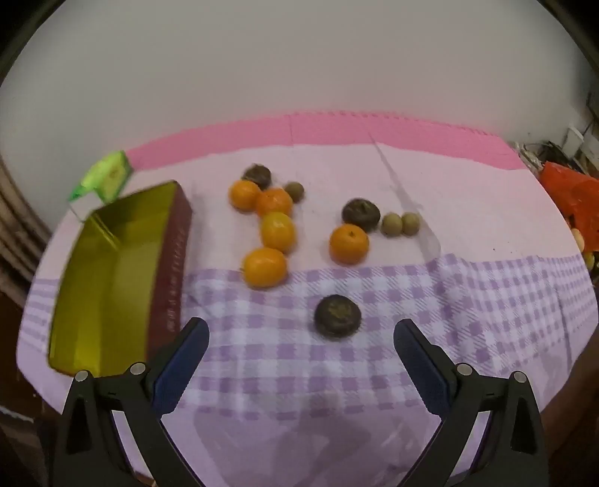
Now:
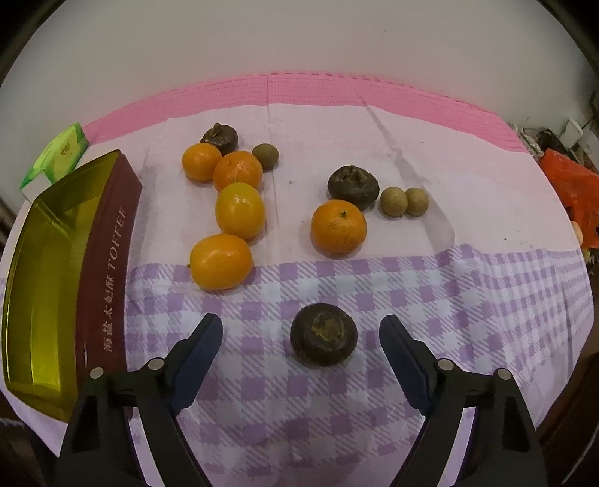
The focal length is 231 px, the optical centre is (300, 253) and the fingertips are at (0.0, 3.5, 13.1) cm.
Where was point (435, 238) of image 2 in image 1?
[426, 251]
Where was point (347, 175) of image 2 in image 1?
[355, 205]
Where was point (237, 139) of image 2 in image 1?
[270, 176]
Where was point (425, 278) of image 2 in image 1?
[417, 281]
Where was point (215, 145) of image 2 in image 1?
[255, 182]
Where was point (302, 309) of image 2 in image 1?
[321, 300]
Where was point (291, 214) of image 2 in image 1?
[314, 235]
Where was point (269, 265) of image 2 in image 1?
[298, 271]
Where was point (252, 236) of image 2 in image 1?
[287, 250]
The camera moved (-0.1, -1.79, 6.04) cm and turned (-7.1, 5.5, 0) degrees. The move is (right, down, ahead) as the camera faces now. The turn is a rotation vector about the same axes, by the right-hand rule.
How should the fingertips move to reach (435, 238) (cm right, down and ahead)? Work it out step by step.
Same point in image 1: (426, 251)
Lens distortion: large, but it mostly cancels out here
Corrected for the turn = (426, 251) rotated by (7.1, -5.5, 0) degrees = (399, 223)
Parallax in x = 399 - 435 = -36 px
Pixels from centre = 399 - 300 = 99 px
Depth = (focal length * move right - pixels from centre * move ahead) / parallax = (231 * (-0.1) - 99 * 6.04) / (-36) = (-23.1 - 597.96) / (-36) = -621.06 / (-36) = 17.3 cm
Right of the camera ~ 11.7 cm
Down from the camera ~ -1.3 cm
Offset = (right, down, depth) - fingertips = (11.7, -1.3, 17.3) - (0.0, 3.5, 13.1) = (11.7, -4.8, 4.2) cm
Is that point where the fingertips would close? no
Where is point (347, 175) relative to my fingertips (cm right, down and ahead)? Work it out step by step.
Same point in image 1: (355, 205)
Lens distortion: too large to triangulate
Depth ~ 17.3 cm
Right of the camera ~ 3.8 cm
Down from the camera ~ -6.2 cm
Offset = (right, down, depth) - fingertips = (3.8, -6.2, 17.3) - (0.0, 3.5, 13.1) = (3.8, -9.7, 4.2) cm
Is that point where the fingertips would close? no
